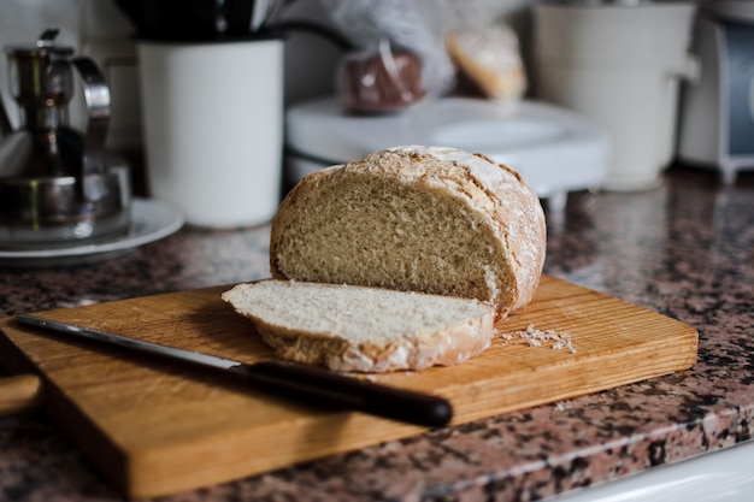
The actual distance between the white ceramic canister @ (214, 128) and the sliced bread slice @ (363, 325) is close to 367 millimetres.
When the white ceramic canister @ (214, 128) and the knife are compared by distance to the camera, the closer is the knife.
The loaf of bread @ (414, 228) appears at a camera distance of 865 millimetres.
Relative to the camera, the sliced bread slice sits at a depth of 794 millimetres.
The picture puts the point at (573, 88) at a depth of 1371 millimetres.
The point at (496, 284) has a depth from the camera of 855 millimetres.
